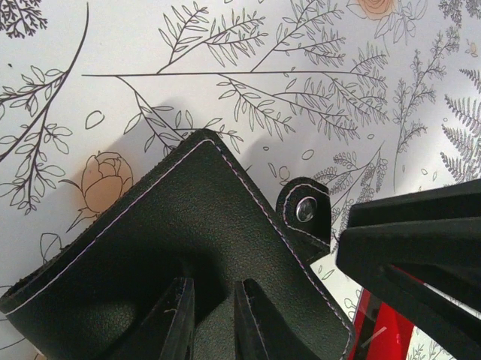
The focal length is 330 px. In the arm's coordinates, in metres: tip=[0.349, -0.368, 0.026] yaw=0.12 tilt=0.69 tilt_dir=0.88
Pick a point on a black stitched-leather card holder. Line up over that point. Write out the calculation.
Black stitched-leather card holder: at (192, 225)
Going straight down, the gripper lands at: (209, 292)
Offset right in the picture ≈ -0.007 m
Offset up in the picture ≈ 0.021 m
Picture right, in the arm's axes = (cos(yaw), sin(yaw)) = (cos(0.12), sin(0.12)) = (0.993, 0.120)
Picture up, in the arm's axes = (-sin(yaw), cos(yaw)) = (-0.120, 0.993)
Move = offset right · picture right + offset up · picture up = -0.007 · (0.993, 0.120) + 0.021 · (-0.120, 0.993) = (-0.009, 0.020) m
New position = tip + move = (0.349, -0.368) + (-0.009, 0.020) = (0.340, -0.348) m
Distance to move = √((-0.009)² + 0.020²) = 0.022 m
Lined up before moving (within 0.02 m)? 0.022 ≥ 0.02, so no
